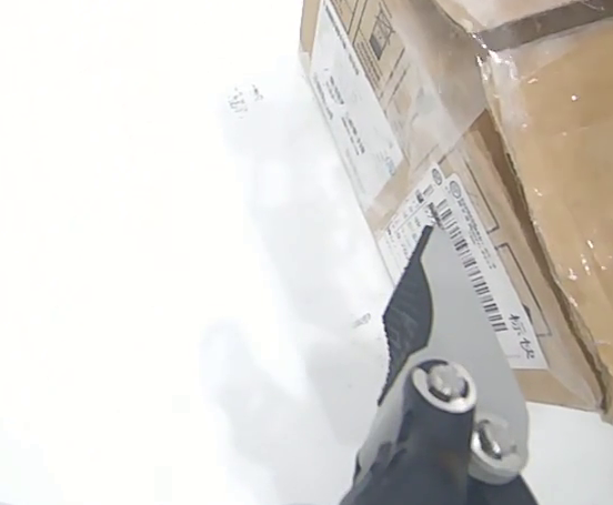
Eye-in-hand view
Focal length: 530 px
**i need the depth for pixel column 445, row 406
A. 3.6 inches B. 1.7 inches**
A.

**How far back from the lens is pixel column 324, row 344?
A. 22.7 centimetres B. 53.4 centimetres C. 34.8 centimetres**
C.

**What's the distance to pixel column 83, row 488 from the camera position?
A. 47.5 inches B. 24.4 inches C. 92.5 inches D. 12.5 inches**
D.

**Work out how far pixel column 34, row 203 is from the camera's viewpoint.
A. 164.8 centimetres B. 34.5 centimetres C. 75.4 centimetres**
B.

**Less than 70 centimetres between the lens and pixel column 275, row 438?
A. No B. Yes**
B.

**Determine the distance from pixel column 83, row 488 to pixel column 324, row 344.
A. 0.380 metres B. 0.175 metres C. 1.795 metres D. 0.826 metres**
B.

